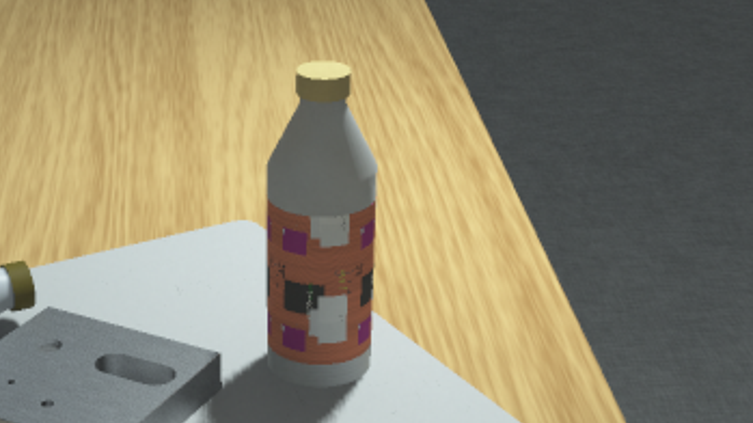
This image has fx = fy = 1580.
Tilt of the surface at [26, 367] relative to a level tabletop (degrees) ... 0 degrees
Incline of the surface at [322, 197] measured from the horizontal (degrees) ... 89 degrees
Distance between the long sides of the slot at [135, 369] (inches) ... 0.9 inches
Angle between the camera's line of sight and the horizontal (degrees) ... 24 degrees
